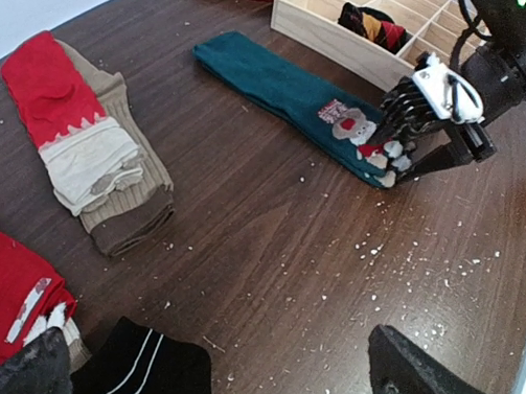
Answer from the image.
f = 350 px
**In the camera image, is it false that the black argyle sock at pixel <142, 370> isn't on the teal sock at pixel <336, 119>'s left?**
yes

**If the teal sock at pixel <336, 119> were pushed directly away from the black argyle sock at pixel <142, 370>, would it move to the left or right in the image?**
right

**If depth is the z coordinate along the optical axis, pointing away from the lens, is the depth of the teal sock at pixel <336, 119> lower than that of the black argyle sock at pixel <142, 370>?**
no

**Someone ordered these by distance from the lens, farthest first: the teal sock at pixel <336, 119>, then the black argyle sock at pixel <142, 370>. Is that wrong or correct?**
correct

